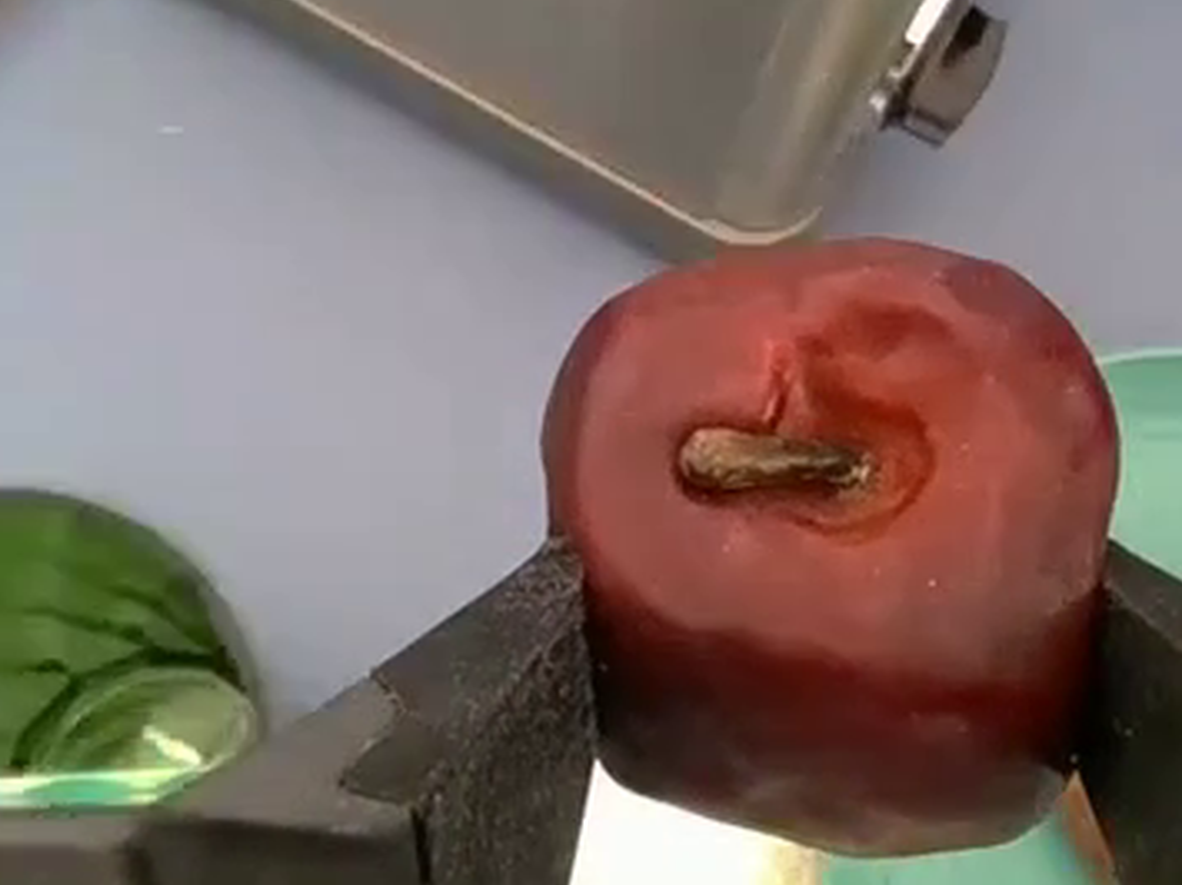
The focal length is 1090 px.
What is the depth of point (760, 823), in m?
0.106
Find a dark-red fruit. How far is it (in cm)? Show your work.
Pixel: (830, 417)
Edges: (830, 244), (830, 850)
Apparent span = 850 - 244 = 606 px
Physical span ≈ 5.9 cm
Depth = focal length * physical span / apparent span = 1090 * 5.9 / 606 = 10.6 cm
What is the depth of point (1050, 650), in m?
0.095
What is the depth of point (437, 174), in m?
0.337
